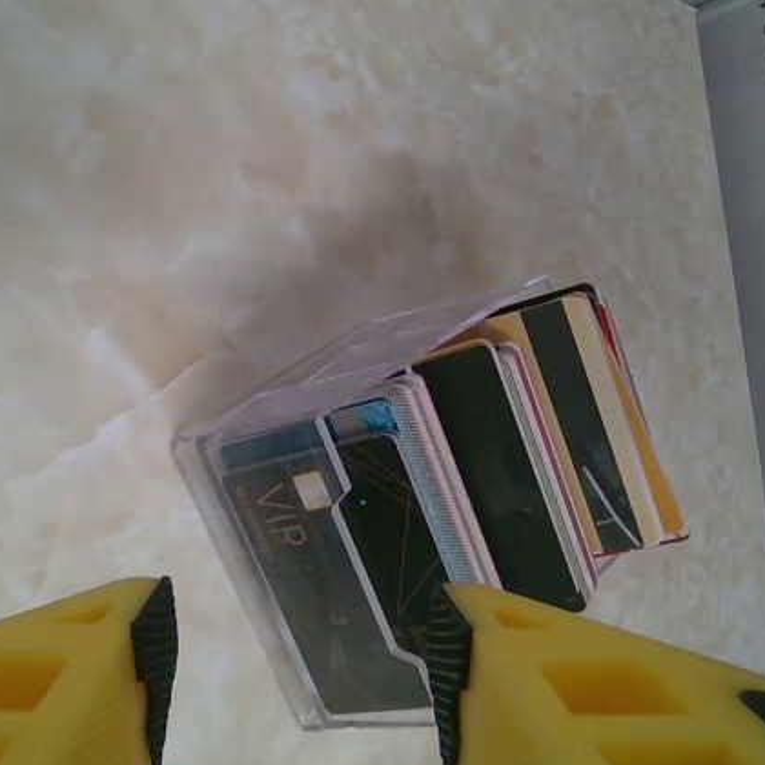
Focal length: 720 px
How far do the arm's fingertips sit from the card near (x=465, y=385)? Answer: 12.2 cm
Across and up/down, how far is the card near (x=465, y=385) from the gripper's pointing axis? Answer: 4.6 cm right, 2.5 cm down
